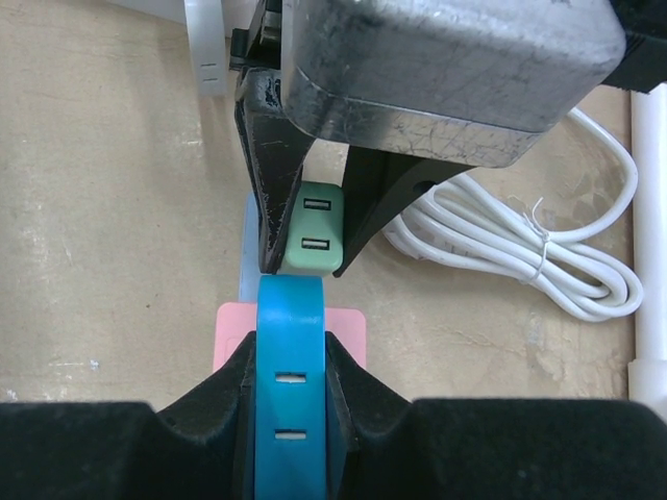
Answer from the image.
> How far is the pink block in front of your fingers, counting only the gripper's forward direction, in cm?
about 2 centimeters
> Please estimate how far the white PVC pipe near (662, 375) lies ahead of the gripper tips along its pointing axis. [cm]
about 4 centimeters
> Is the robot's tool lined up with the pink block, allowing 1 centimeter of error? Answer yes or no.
no
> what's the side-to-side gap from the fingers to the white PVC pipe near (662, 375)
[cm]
21 centimeters right
